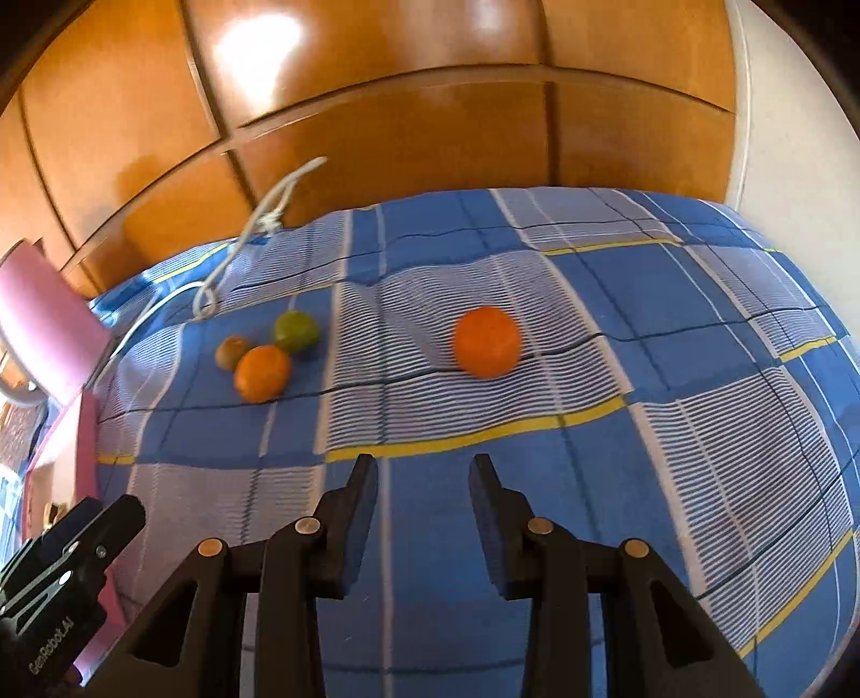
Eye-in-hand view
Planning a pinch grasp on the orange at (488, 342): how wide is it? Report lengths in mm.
37 mm or so.

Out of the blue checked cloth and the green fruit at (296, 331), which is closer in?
Going with the blue checked cloth.

